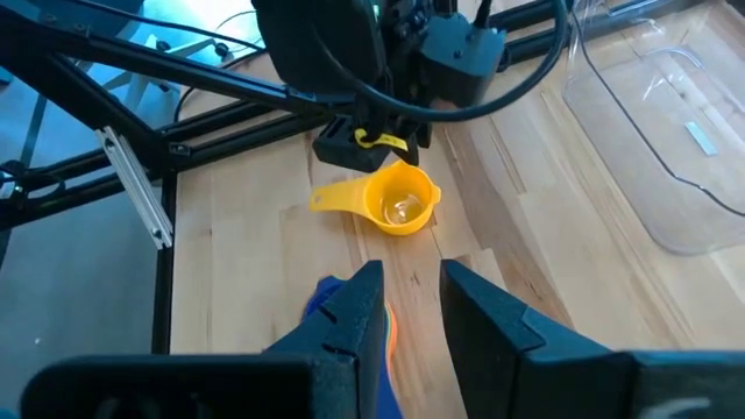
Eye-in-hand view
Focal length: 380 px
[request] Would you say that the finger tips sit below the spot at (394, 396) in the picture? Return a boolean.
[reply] false
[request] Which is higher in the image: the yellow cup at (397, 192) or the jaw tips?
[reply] the yellow cup at (397, 192)
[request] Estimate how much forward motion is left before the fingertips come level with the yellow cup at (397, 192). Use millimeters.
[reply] 301 mm
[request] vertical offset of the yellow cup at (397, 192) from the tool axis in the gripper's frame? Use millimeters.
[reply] 72 mm down
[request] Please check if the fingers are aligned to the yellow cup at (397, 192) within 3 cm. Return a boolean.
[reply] false
